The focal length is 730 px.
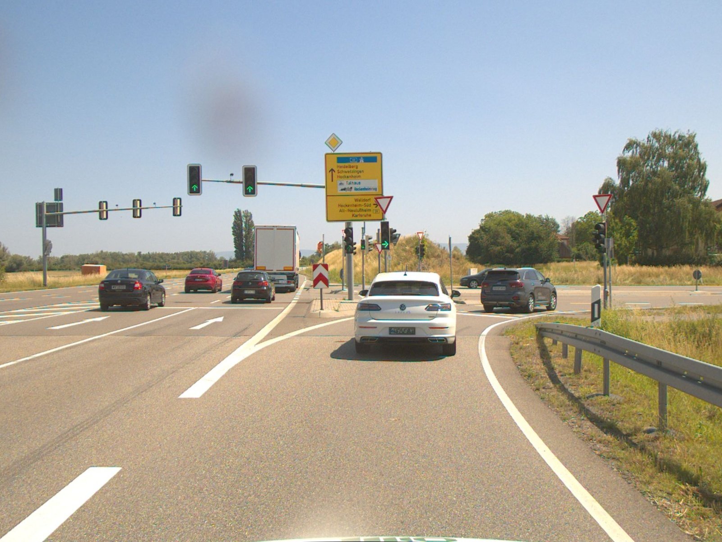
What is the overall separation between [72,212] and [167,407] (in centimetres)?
5065

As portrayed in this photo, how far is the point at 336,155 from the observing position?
109 ft

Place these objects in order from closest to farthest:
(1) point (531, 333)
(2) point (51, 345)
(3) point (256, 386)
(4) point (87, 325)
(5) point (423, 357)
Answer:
(3) point (256, 386), (5) point (423, 357), (2) point (51, 345), (1) point (531, 333), (4) point (87, 325)

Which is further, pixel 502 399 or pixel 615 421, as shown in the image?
pixel 502 399

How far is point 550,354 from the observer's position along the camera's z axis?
13.4 meters

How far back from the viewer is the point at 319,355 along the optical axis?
42.2 ft

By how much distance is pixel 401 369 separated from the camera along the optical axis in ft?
37.0

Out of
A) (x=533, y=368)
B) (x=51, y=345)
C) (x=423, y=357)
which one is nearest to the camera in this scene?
(x=533, y=368)

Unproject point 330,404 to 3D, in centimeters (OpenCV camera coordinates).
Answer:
(-34, 145, 831)

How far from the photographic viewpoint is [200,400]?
8.49 metres

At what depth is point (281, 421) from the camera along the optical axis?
7.32 metres

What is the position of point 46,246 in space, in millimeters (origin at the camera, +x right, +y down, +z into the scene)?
(-23557, -1758, 54477)

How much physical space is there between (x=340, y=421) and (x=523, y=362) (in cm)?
555

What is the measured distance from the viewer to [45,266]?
54420 millimetres

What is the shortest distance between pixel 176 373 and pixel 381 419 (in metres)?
4.39

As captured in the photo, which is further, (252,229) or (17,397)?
(252,229)

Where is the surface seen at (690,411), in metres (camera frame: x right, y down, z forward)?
(3.73, 1.52, 8.27)

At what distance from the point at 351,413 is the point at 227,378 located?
2.93 m

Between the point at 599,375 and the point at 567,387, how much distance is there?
89 cm

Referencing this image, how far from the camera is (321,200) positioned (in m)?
33.4

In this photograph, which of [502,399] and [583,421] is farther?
[502,399]

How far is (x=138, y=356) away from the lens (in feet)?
41.5

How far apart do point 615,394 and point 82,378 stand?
716cm
